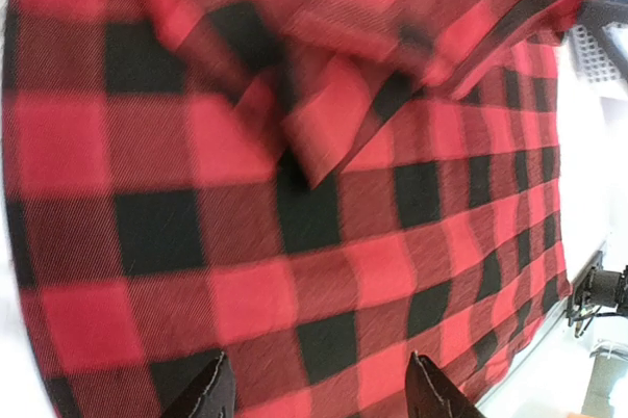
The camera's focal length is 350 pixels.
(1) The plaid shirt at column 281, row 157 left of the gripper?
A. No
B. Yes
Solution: B
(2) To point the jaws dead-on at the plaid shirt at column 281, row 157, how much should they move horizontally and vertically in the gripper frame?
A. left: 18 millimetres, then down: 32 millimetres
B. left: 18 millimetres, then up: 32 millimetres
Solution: B
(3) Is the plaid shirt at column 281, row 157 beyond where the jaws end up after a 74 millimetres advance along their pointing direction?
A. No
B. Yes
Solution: B
